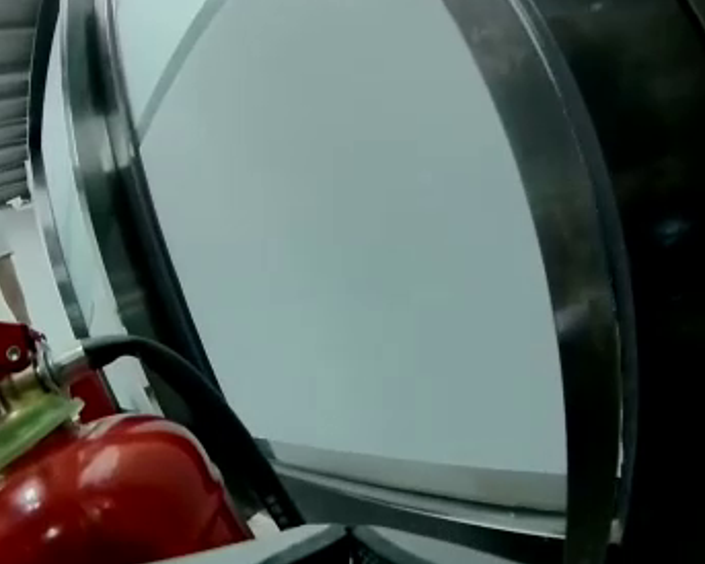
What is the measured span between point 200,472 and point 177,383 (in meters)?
0.043

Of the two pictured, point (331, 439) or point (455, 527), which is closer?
point (455, 527)

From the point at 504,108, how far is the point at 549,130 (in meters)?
0.020

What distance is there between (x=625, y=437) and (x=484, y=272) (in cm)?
17.2

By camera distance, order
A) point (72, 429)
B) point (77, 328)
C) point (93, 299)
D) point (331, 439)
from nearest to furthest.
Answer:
point (72, 429) → point (331, 439) → point (93, 299) → point (77, 328)

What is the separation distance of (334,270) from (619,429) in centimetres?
27.2

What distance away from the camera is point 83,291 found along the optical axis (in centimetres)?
160.5

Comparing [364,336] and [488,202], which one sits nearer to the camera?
[488,202]

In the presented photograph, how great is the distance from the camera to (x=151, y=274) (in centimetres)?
59.9

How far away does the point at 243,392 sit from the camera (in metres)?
0.498

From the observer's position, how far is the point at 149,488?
0.081 m

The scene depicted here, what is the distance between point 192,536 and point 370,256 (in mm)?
255

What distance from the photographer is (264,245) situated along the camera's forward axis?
385 millimetres

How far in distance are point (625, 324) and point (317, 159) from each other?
0.294m

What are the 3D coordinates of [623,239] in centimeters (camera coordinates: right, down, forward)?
(16.7, -3.7, 16.5)

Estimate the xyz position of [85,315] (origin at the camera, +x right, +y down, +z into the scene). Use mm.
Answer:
(-1871, 120, 1807)

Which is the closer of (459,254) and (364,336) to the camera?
(459,254)

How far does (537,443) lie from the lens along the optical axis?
21.8cm

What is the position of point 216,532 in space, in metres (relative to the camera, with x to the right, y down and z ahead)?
(-0.055, 0.094, 0.089)

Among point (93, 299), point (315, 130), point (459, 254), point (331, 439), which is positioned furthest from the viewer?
point (93, 299)

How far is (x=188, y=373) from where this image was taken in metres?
0.129

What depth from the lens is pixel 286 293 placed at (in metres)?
0.377

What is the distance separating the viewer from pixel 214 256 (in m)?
0.461
